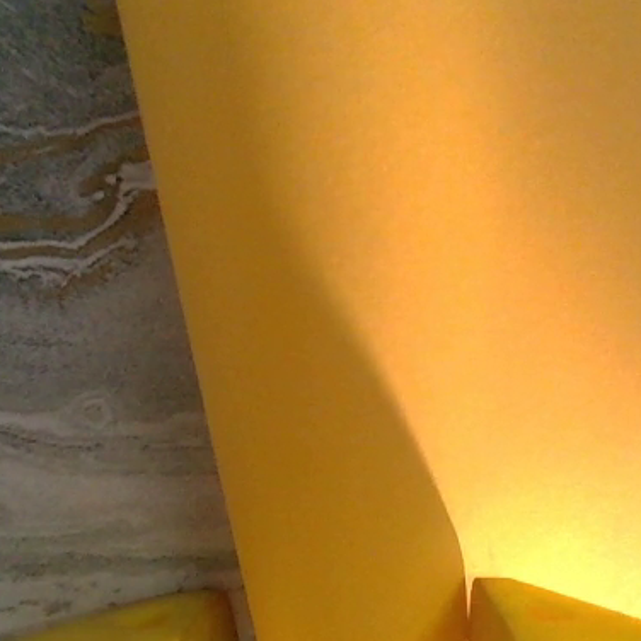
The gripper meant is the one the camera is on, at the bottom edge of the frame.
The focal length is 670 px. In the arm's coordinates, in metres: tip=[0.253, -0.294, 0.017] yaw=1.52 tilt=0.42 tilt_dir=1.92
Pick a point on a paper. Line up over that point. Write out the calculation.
Paper: at (340, 467)
Spot straight below the gripper: (340, 617)
Error right in the image ≈ -0.001 m
Error up in the image ≈ 0.025 m
Image right, in the arm's axes = (cos(yaw), sin(yaw)) = (cos(1.52), sin(1.52)) = (0.051, 0.999)
Image up, in the arm's axes = (-sin(yaw), cos(yaw)) = (-0.999, 0.051)
Move = error right × image right + error up × image up = -0.001 × (0.051, 0.999) + 0.025 × (-0.999, 0.051) = (-0.025, 0.000) m
New position = tip + move = (0.253, -0.294) + (-0.025, 0.000) = (0.228, -0.294) m
Length of the move = √((-0.025)² + 0.000²) = 0.025 m
Already lined up (within 0.02 m)? 0.025 ≥ 0.02, so no
